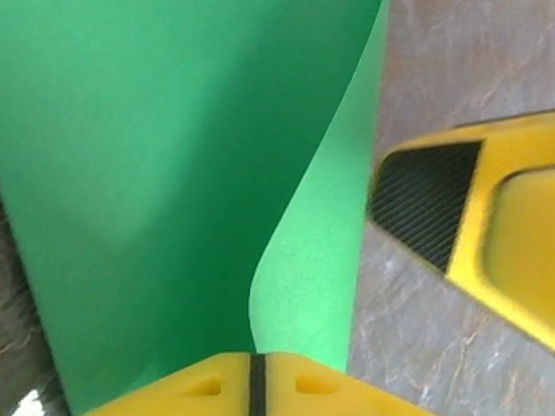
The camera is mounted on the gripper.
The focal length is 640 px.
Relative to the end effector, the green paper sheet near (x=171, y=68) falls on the left.
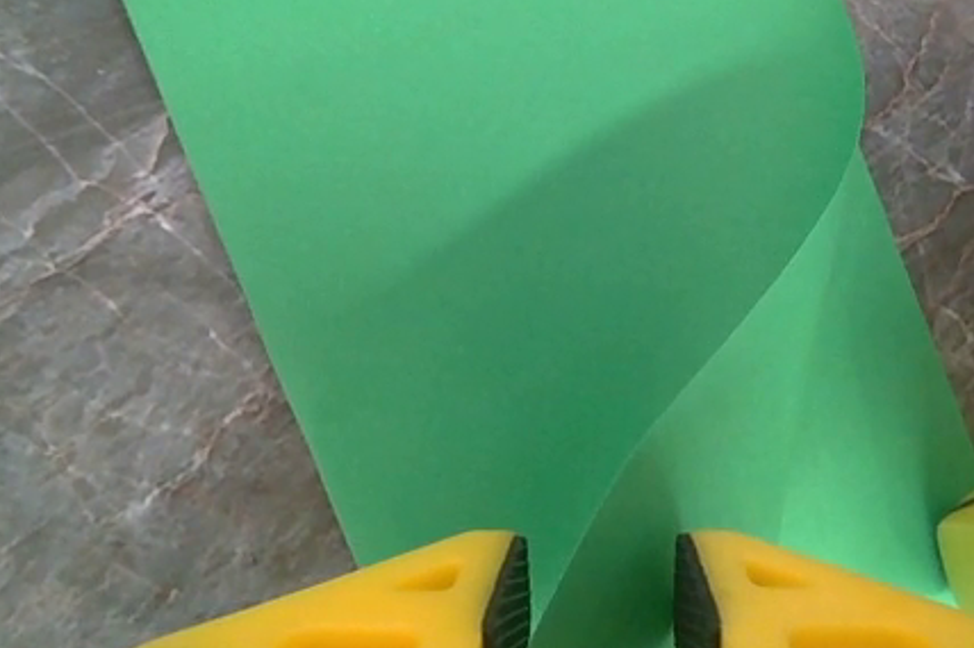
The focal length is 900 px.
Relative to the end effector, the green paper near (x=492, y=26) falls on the left.
